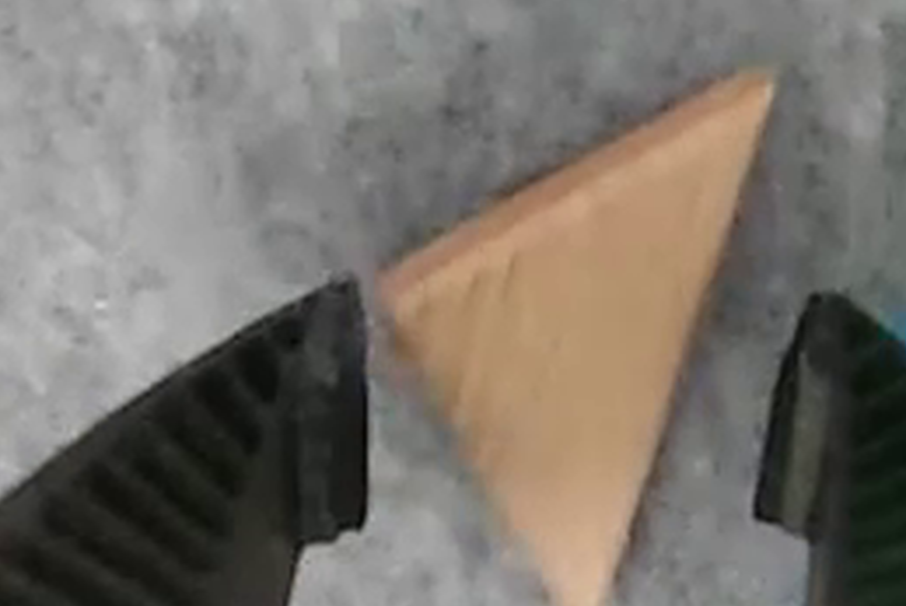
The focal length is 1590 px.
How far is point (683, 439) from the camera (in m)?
0.132
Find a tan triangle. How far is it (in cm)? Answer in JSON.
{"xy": [547, 317], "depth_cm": 12.1}
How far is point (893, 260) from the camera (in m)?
0.129
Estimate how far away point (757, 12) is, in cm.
12.4
